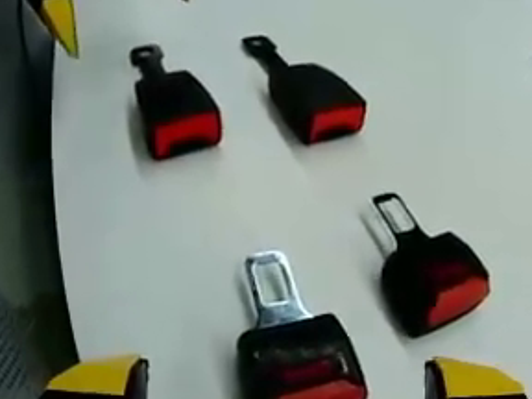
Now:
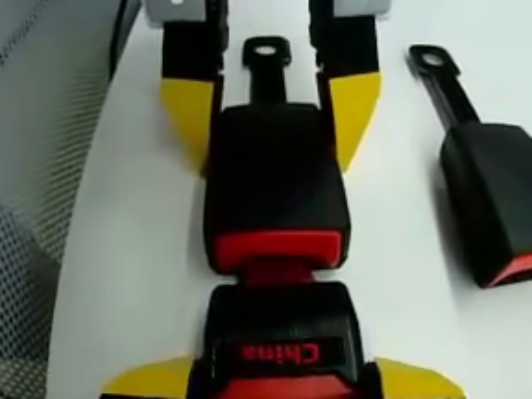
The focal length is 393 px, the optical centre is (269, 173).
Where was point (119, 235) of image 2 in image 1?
[85, 168]
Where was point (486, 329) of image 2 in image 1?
[319, 165]
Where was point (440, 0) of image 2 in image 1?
[259, 6]
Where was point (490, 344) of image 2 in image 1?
[324, 172]
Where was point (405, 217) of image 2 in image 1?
[252, 122]
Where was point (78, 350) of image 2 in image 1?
[77, 233]
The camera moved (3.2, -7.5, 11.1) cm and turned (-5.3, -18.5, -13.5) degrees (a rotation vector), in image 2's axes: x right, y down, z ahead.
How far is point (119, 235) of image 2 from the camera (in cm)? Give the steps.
In image 1: (85, 168)
Lens distortion: too large to triangulate
Depth by eye ≈ 16.4 cm
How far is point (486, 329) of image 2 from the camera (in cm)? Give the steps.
In image 1: (319, 165)
Lens distortion: too large to triangulate
Depth by eye ≈ 13.5 cm
